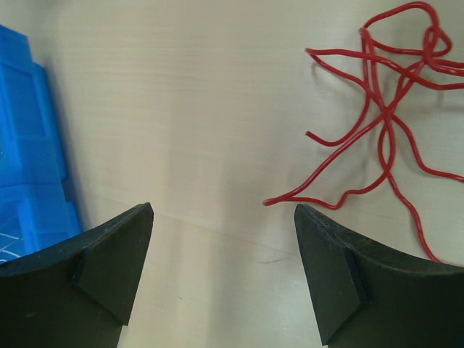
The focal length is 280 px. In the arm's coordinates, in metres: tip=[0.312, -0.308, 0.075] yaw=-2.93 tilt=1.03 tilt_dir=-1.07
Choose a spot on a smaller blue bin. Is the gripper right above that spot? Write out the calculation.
Smaller blue bin: at (38, 219)
Going straight down, the gripper lands at: (260, 205)
Gap right in the image ~ -0.167 m
Gap up in the image ~ -0.010 m
Image right, in the arm's axes = (cos(yaw), sin(yaw)) = (cos(-2.93), sin(-2.93)) = (-0.978, -0.210)
Image up, in the arm's axes = (-sin(yaw), cos(yaw)) = (0.210, -0.978)
Move = gap right * image right + gap up * image up = -0.167 * (-0.978, -0.210) + (-0.010) * (0.210, -0.978) = (0.161, 0.045) m
Goal = tip + move = (0.312, -0.308) + (0.161, 0.045) = (0.473, -0.263) m
Distance to move = sqrt(0.161**2 + 0.045**2) = 0.167 m
Lined up (within 0.02 m)? 0.167 >= 0.02, so no
